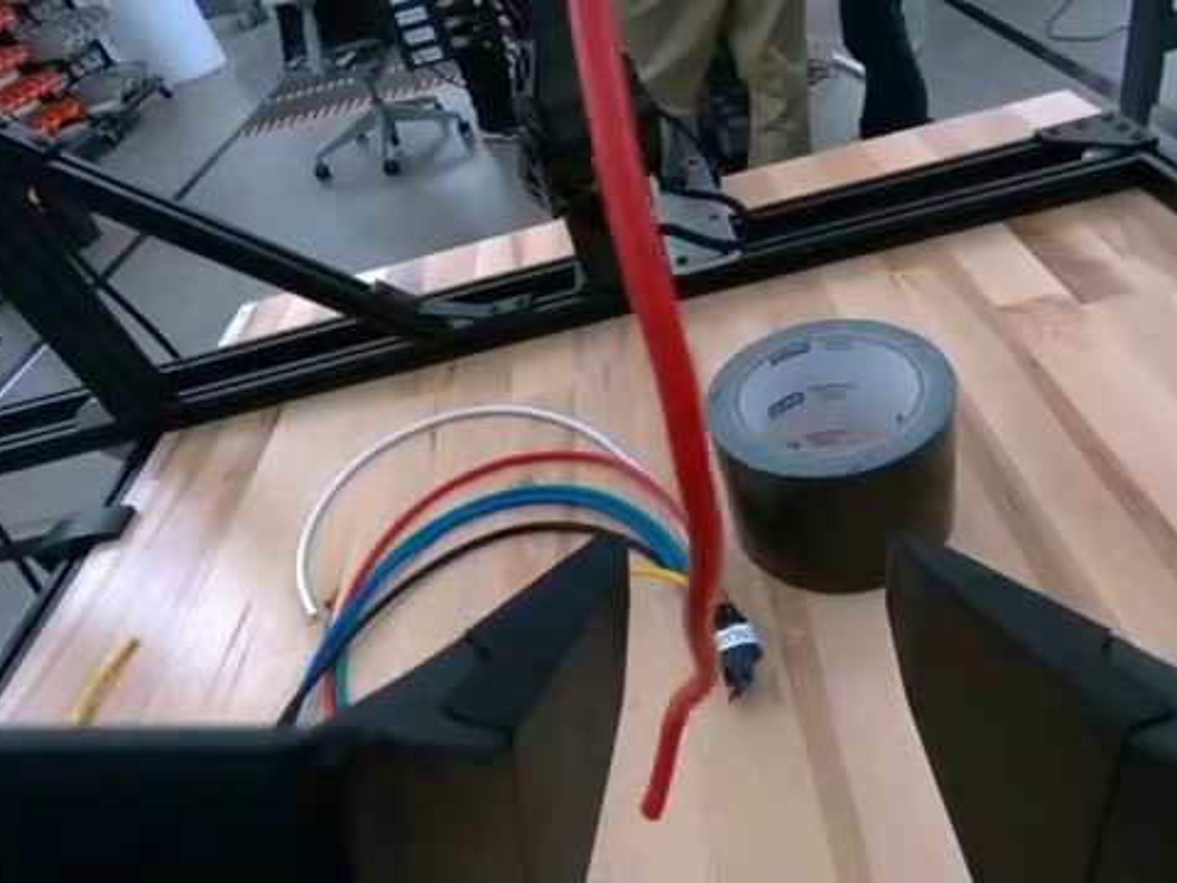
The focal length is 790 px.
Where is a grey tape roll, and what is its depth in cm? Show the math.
Pixel: (832, 401)
Opposite edges: (832, 322), (832, 592)
Apparent size = 592 − 322 = 270 px
Actual size ≈ 12.4 cm
Depth = focal length × actual size / apparent size = 790 × 12.4 / 270 = 36.3 cm
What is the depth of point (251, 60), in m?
5.253
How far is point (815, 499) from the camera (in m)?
0.312
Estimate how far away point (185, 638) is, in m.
0.416
